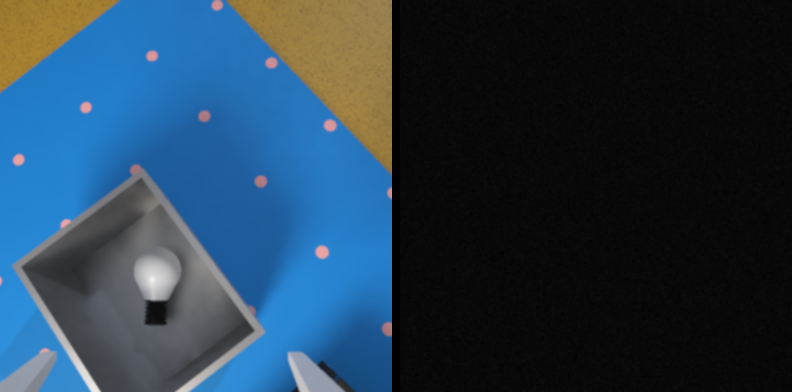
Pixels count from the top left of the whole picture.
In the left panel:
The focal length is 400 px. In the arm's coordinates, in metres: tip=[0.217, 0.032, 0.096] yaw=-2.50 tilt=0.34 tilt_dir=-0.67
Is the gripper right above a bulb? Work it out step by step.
Bulb: at (157, 281)
Going straight down, the gripper lands at: (190, 332)
Offset right in the image ~ -0.016 m
Offset up in the image ~ 0.031 m
Image right, in the arm's axes = (cos(yaw), sin(yaw)) = (cos(-2.50), sin(-2.50)) = (-0.801, -0.598)
Image up, in the arm's axes = (-sin(yaw), cos(yaw)) = (0.598, -0.801)
Move = offset right * image right + offset up * image up = -0.016 * (-0.801, -0.598) + 0.031 * (0.598, -0.801) = (0.031, -0.015) m
Goal = tip + move = (0.217, 0.032) + (0.031, -0.015) = (0.248, 0.017) m
Length of the move = sqrt(0.031**2 + (-0.015)**2) = 0.034 m
Lined up (within 0.02 m)? 0.034 >= 0.02, so no
